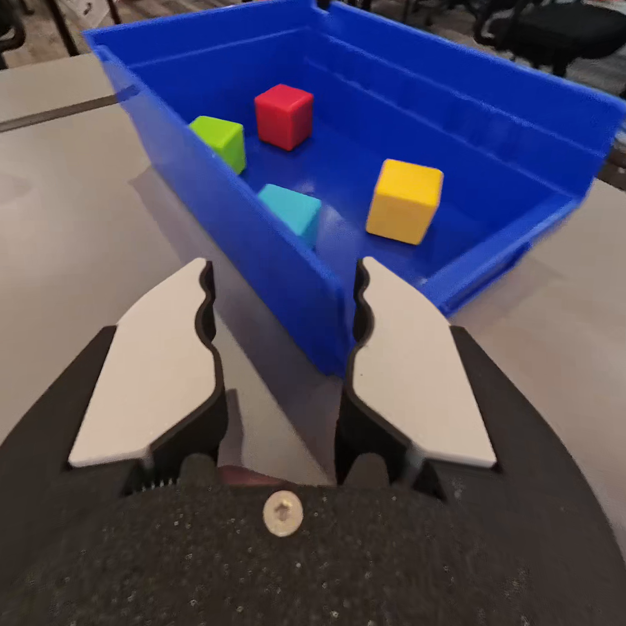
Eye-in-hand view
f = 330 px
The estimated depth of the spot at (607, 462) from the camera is 186 mm.
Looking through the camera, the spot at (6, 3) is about 1029 mm away.
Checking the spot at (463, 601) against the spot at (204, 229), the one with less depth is the spot at (463, 601).
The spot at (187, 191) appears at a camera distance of 222 mm.
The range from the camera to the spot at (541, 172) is 225 mm.
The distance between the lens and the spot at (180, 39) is 245 mm.
